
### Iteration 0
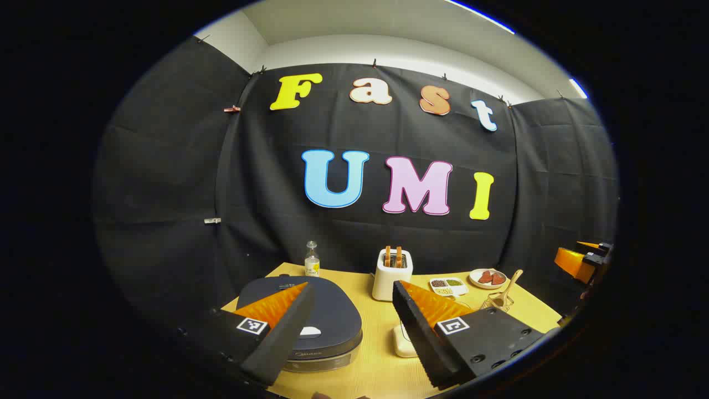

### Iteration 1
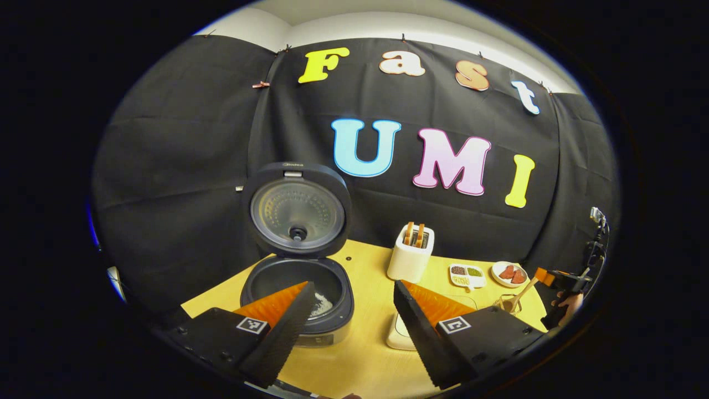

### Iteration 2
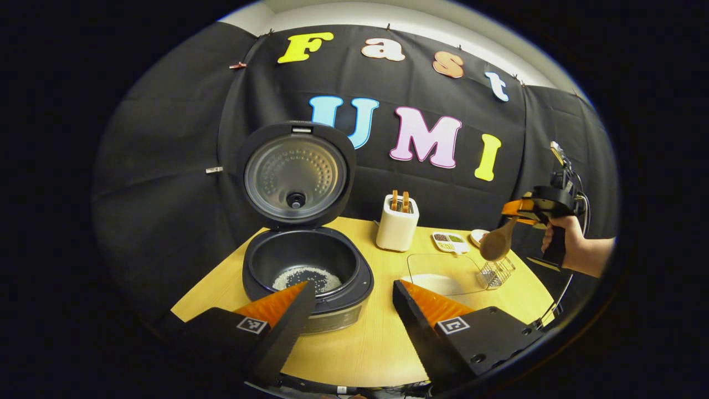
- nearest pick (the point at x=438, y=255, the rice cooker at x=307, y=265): The rice cooker at x=307, y=265
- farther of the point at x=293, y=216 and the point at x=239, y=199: The point at x=239, y=199
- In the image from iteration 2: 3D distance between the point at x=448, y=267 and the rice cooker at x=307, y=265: 46 cm
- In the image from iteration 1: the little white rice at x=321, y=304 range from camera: 37 cm
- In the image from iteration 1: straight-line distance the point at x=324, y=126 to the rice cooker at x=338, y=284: 77 cm
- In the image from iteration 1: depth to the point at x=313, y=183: 31 cm
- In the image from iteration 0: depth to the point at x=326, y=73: 81 cm
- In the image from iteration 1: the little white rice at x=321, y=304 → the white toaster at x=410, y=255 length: 30 cm
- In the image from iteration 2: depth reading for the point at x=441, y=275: 46 cm
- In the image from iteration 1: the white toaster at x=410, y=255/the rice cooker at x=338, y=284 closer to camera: The rice cooker
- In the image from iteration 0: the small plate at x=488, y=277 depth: 57 cm
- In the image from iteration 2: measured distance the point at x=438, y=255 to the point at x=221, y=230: 106 cm
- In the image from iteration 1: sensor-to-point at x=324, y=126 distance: 79 cm
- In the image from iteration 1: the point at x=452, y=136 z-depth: 64 cm
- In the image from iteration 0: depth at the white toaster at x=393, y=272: 52 cm
